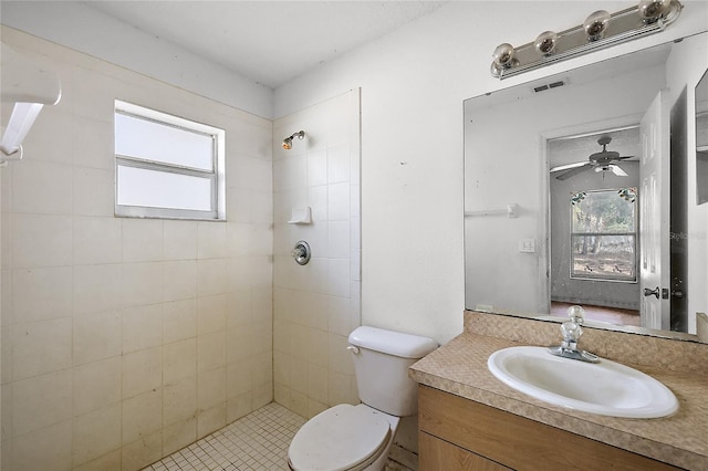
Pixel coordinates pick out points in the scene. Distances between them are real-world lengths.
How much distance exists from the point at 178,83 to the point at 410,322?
1.90 metres

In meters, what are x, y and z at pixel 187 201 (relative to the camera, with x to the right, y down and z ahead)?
(-1.06, -0.21, 2.00)

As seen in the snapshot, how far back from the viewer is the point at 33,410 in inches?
53.7

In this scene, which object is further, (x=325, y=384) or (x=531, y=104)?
(x=325, y=384)

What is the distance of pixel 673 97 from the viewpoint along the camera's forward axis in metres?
1.05

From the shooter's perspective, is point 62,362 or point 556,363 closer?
point 556,363

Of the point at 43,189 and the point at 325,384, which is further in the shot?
the point at 325,384

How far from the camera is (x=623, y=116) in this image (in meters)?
1.12

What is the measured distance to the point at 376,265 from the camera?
1.78 meters

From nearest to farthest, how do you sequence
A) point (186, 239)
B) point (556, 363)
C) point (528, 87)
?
point (556, 363), point (528, 87), point (186, 239)

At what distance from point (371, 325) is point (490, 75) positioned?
1.39 m

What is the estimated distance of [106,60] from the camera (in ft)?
5.17

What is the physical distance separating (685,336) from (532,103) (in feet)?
3.22

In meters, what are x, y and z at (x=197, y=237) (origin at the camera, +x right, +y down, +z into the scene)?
(-0.96, 0.01, 1.92)

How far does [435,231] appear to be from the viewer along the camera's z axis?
1562 mm

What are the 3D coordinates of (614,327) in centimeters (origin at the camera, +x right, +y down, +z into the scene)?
(94, 33, 114)

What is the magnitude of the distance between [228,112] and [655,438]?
2408 mm

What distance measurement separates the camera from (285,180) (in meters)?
2.26

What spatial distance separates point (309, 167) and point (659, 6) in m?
1.71

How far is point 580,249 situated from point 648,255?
0.65ft

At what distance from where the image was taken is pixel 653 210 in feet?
3.54

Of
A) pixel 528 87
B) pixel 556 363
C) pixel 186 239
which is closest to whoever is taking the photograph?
pixel 556 363

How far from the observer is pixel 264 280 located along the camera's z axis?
2.29 metres
